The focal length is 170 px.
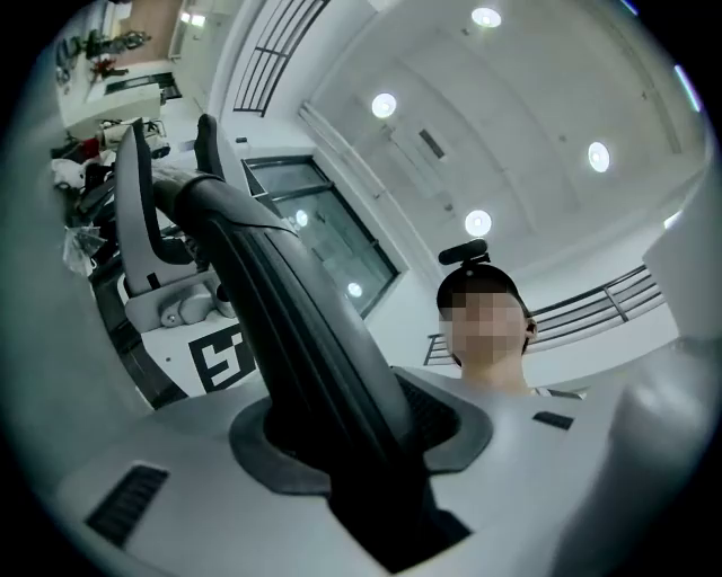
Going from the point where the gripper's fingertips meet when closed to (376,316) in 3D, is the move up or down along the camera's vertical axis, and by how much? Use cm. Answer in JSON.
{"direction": "down", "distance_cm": 43.3}

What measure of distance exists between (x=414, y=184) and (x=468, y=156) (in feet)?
4.42

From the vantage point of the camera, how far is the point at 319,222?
3195 mm

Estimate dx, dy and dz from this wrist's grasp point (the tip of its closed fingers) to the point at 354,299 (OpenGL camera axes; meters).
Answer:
(-0.089, -0.192, -3.008)

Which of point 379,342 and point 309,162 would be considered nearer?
point 379,342

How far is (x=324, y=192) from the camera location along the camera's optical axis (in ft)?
11.65

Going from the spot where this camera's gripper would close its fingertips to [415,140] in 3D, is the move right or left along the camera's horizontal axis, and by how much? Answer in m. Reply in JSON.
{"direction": "right", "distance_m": 1.213}

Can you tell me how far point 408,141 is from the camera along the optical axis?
3017 millimetres

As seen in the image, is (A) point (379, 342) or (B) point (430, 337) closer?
(A) point (379, 342)

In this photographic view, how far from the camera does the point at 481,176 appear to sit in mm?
2777

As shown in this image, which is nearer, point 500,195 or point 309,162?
point 500,195

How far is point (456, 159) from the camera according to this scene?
111.45 inches

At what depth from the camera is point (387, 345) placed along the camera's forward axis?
2646 millimetres

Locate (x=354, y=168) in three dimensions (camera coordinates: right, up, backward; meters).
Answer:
(-0.099, 2.654, -3.418)

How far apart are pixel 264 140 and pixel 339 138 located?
163.6 centimetres

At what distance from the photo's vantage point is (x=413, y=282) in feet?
12.13

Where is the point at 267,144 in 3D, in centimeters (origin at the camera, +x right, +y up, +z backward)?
(-171.6, 266.4, -244.9)

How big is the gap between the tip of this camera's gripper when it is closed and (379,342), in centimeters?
261.6

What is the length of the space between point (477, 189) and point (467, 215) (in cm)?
61.2

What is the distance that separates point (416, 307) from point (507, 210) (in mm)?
2925

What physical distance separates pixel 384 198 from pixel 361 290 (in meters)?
2.09

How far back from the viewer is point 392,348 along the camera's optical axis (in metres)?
2.68

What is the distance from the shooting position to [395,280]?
3.73 meters

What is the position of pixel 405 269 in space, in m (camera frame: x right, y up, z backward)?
(1.074, 0.372, -3.880)

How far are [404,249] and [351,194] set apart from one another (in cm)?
175.6
